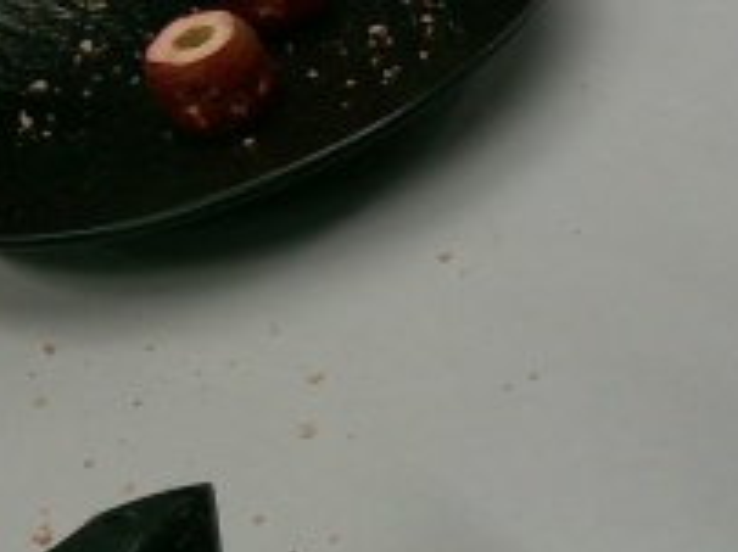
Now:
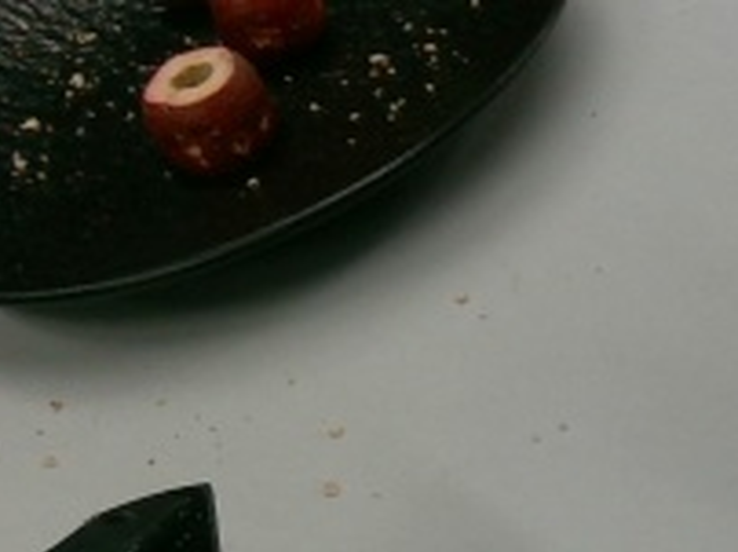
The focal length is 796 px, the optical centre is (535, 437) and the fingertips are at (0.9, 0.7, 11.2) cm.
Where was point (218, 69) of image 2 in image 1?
[219, 31]
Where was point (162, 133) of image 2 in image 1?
[162, 92]
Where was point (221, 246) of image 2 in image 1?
[212, 195]
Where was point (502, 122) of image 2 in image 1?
[493, 91]
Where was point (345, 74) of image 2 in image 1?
[344, 44]
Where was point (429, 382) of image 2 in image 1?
[409, 332]
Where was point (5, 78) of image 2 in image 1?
[16, 42]
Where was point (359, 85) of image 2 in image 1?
[357, 54]
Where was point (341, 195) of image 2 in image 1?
[333, 148]
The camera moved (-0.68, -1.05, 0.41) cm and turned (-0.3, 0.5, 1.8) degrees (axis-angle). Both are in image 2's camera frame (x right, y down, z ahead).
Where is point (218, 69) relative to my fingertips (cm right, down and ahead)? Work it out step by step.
In image 1: (219, 31)
Lens distortion: small
Corrected for the turn = (219, 31) rotated by (0.3, -0.5, -1.8) degrees = (197, 35)
Shift in y = 35 - 69 = -34 px
Pixels from centre = 35 - 437 = -402 px
Depth = (focal length * move down - pixels from centre * move ahead) / shift = (796 * (-1.05) - (-402) * 0.41) / (-34) = (-835.8 - (-164.82)) / (-34) = -670.98 / (-34) = 19.7 cm
Right of the camera = (x - centre x) * depth / focal length = (218 - 535) * 19.7 / 796 = -7.8 cm
Down from the camera = (y - centre y) * depth / focal length = (69 - 437) * 19.7 / 796 = -9.1 cm
Offset = (right, down, depth) - fingertips = (-7.8, -9.1, 19.7) - (0.9, 0.7, 11.2) = (-8.7, -9.8, 8.5) cm
Between the fingers? no
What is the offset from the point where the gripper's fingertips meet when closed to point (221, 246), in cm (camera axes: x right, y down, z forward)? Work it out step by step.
In image 1: (212, 195)
Lens distortion: small
Corrected for the turn = (212, 195) rotated by (0.3, -0.5, -1.8) degrees = (196, 200)
Shift in y = 200 - 246 = -46 px
Pixels from centre = 200 - 437 = -237 px
Depth = (focal length * move down - pixels from centre * move ahead) / shift = (796 * (-1.05) - (-237) * 0.41) / (-46) = (-835.8 - (-97.17)) / (-46) = -738.63 / (-46) = 16.1 cm
Right of the camera = (x - centre x) * depth / focal length = (221 - 535) * 16.1 / 796 = -6.4 cm
Down from the camera = (y - centre y) * depth / focal length = (246 - 437) * 16.1 / 796 = -3.9 cm
Offset = (right, down, depth) - fingertips = (-6.4, -3.9, 16.1) - (0.9, 0.7, 11.2) = (-7.3, -4.6, 4.9) cm
Between the fingers? no
